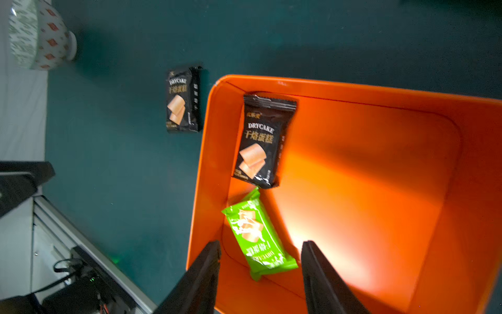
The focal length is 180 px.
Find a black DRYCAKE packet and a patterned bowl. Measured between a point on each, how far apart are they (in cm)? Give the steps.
Black DRYCAKE packet: at (183, 79), depth ≈ 21.0 cm
Patterned bowl: at (44, 24), depth ≈ 26.8 cm
Offset in the image plane ≈ 25.7 cm
Depth offset = 26.8 − 21.0 = 5.8 cm
Total distance = √(offset in the image plane² + depth offset²) = √(25.7² + 5.8²) = 26.3 cm
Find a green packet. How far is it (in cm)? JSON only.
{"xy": [269, 259], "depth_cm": 17.5}
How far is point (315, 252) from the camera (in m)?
0.08
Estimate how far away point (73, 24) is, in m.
0.34
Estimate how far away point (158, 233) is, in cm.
26.3
